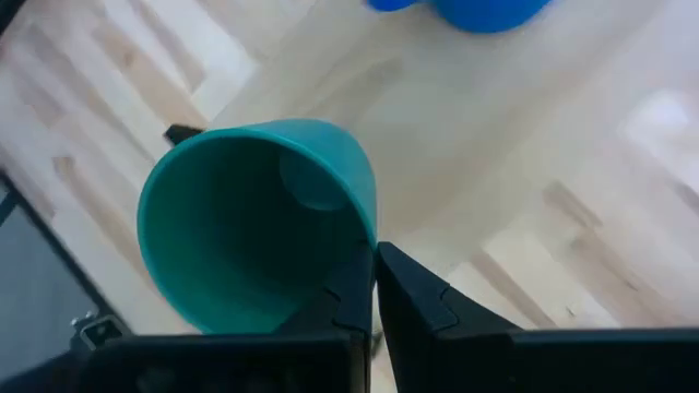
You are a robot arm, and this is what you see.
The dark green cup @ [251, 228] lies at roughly 15.8 centimeters from the camera.
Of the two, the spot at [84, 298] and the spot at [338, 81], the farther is the spot at [84, 298].
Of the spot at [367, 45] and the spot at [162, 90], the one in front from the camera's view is the spot at [367, 45].
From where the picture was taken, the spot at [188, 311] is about 10.9 centimeters away.
